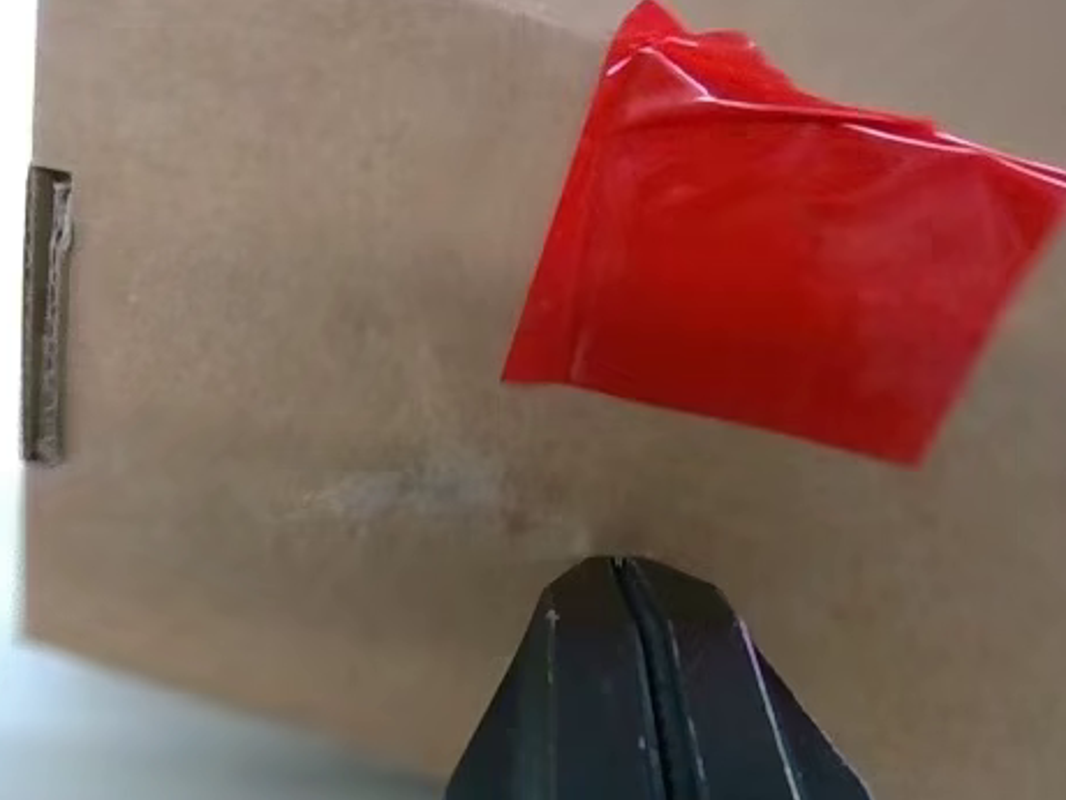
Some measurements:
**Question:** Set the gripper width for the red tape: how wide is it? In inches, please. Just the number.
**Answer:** 1.6

